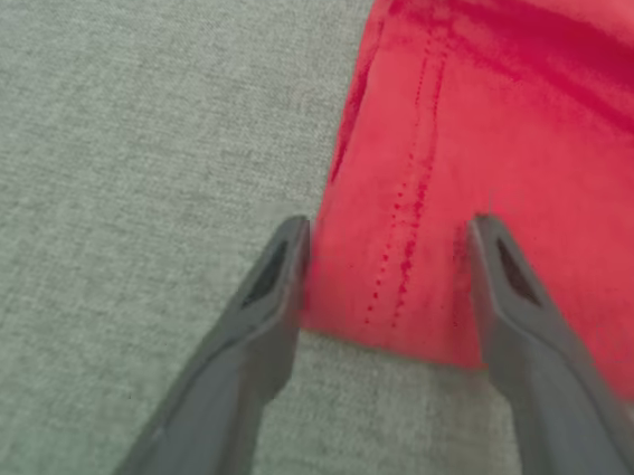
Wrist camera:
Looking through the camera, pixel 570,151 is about 5.4 inches away.
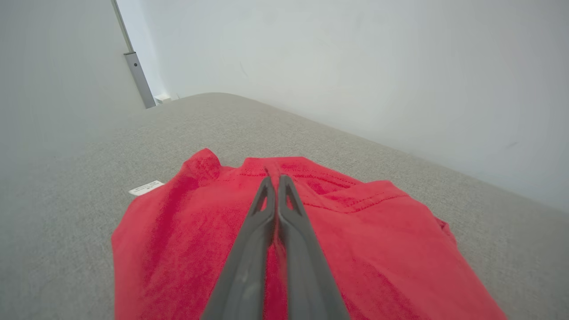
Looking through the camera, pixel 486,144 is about 13.0 inches away.
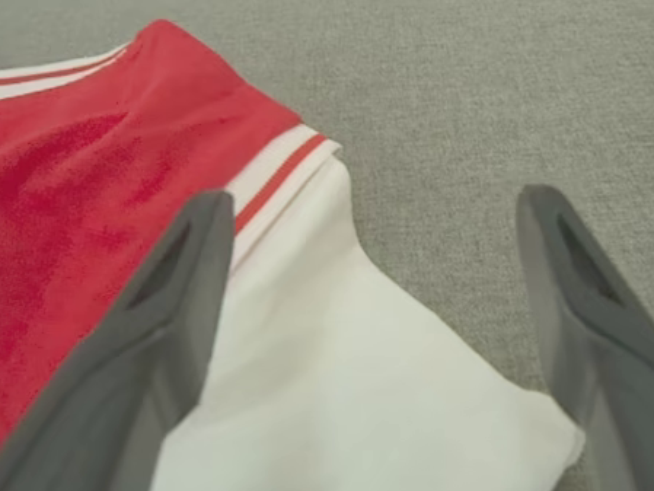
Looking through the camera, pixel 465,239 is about 7.6 inches away.
